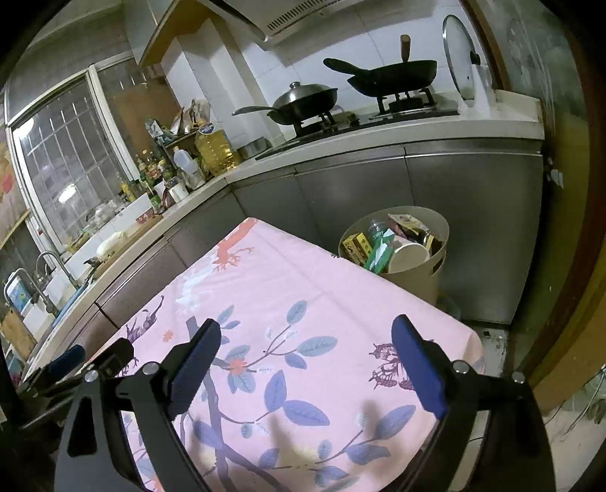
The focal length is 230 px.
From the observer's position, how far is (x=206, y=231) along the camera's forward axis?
35.62 inches

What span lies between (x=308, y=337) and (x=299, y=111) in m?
0.783

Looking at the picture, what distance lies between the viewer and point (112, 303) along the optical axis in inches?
23.96

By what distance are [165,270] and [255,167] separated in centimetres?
52.0

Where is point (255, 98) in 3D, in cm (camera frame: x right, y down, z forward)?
(-27.5, -91.5, 108.0)

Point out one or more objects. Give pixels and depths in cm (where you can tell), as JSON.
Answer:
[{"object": "trash bin", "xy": [436, 235], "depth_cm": 39.7}, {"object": "stove", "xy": [379, 114]}]

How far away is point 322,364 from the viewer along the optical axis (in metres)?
0.240

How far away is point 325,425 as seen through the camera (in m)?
0.185

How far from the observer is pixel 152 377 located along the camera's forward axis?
0.217 feet

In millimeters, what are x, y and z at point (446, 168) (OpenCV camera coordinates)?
(339, -216, 451)

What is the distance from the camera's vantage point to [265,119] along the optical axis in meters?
1.150

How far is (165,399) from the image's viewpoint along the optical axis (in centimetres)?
6.3

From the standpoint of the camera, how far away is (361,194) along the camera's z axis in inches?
25.26

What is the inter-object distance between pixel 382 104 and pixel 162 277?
102.2cm

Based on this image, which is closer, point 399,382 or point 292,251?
point 399,382

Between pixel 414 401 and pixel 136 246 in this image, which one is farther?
pixel 136 246

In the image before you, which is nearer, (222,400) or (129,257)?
(222,400)

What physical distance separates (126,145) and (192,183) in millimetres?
618
